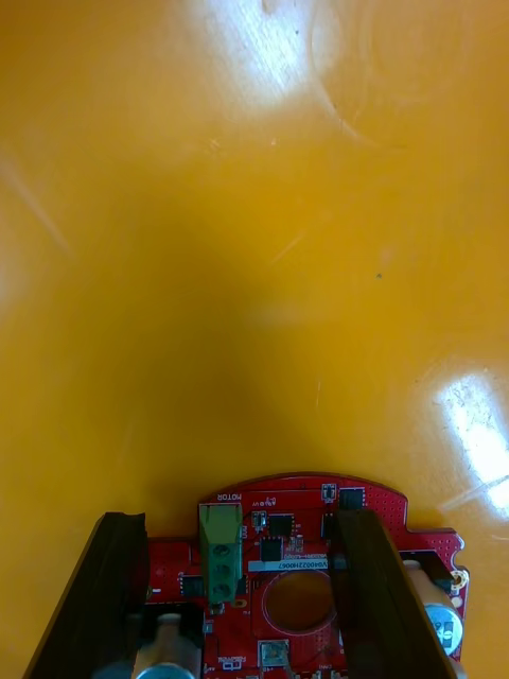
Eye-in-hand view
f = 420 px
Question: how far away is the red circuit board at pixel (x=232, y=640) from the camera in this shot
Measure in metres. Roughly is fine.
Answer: 0.11 m from the camera.

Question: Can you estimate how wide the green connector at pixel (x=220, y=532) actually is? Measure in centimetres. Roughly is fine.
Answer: 1 cm wide.

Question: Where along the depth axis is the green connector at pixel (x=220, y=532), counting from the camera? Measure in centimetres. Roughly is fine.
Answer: 10 cm or so.

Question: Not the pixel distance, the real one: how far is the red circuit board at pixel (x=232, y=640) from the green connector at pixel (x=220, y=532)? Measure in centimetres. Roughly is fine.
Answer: I get 4 cm.

